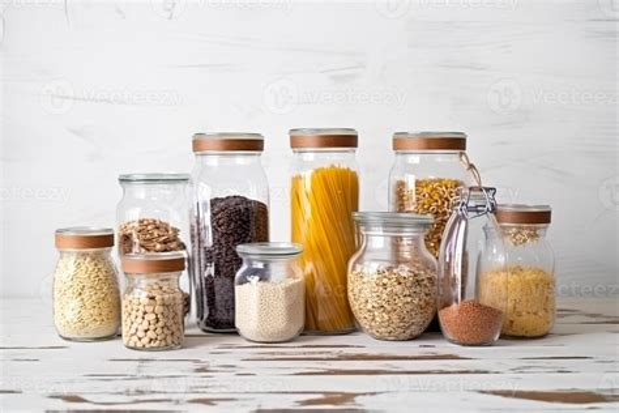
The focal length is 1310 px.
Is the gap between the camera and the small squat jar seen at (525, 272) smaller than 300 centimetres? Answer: yep
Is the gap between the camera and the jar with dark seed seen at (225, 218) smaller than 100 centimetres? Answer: nope
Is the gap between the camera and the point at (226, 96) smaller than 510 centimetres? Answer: yep
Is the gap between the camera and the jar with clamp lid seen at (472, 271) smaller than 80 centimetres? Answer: nope
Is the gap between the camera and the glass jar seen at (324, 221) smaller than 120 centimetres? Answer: nope
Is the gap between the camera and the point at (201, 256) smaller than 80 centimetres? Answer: nope
